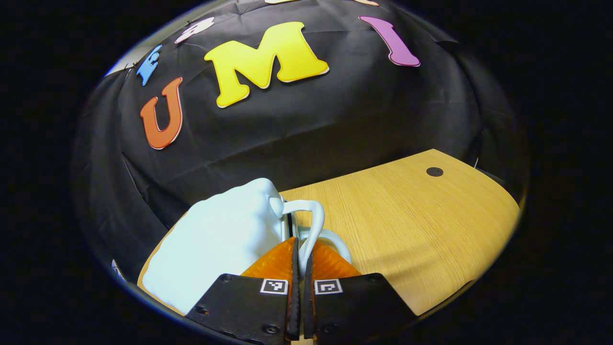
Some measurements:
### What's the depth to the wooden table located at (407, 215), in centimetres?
22.4 cm

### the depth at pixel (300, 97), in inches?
13.1 in

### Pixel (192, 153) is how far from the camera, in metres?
0.403 m

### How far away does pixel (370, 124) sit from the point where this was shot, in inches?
14.2 in

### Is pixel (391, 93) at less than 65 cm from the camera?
yep

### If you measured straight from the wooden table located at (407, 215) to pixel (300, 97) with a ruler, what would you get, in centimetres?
37.9 cm

